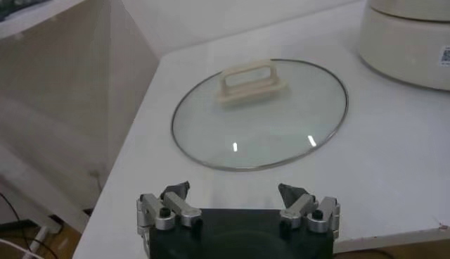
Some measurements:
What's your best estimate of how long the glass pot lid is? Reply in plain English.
close to 27.2 cm
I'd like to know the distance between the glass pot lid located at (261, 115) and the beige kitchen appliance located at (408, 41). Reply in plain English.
Best guess: 20.7 cm.
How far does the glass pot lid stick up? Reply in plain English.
It's 6.0 cm tall.
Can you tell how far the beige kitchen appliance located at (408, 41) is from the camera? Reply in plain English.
Looks like 28.7 cm.
